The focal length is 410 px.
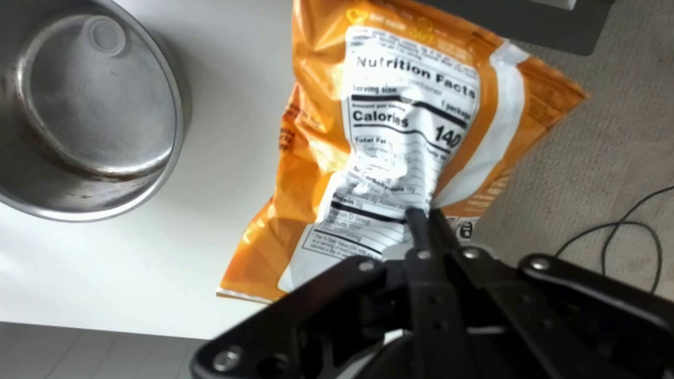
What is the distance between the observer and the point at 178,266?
1.302 ft

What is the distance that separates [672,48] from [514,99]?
4.446 ft

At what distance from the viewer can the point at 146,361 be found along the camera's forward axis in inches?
34.96

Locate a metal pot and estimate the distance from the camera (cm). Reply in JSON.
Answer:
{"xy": [125, 117], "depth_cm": 34.8}

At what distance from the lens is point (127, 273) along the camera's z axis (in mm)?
396

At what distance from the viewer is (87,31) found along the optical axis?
0.319m

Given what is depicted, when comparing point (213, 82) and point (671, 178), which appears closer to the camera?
point (213, 82)

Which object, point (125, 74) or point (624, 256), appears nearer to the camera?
point (125, 74)

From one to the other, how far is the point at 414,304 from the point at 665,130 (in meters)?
1.480

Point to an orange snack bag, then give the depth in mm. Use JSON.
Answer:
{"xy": [317, 133], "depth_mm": 157}

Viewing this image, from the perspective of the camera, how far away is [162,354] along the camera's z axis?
3.002ft

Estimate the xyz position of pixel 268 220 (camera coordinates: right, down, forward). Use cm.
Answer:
(-2.7, 1.3, 16.7)

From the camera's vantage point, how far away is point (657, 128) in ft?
3.945

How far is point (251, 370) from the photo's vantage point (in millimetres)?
84

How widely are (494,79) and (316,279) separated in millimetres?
96

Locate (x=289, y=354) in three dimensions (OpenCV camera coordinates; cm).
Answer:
(-1.0, 3.5, 8.8)

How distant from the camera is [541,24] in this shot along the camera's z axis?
0.297 m

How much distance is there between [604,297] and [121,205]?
29.2cm

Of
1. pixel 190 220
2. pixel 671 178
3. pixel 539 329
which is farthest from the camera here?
pixel 671 178
